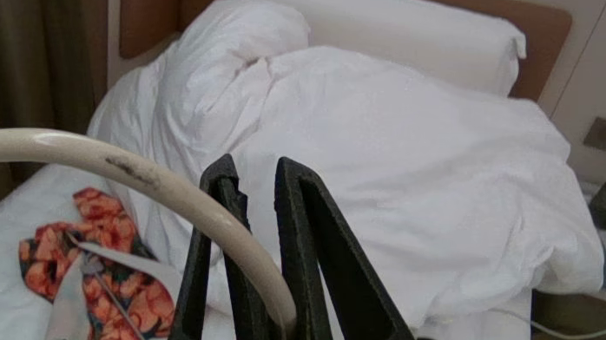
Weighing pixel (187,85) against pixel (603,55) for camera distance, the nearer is pixel (187,85).
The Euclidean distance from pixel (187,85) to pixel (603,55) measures 42.8 in.
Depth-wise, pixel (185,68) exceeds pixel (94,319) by 5.9 in.
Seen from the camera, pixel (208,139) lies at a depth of 41.4 in.
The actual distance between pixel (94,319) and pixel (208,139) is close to 15.8 in.
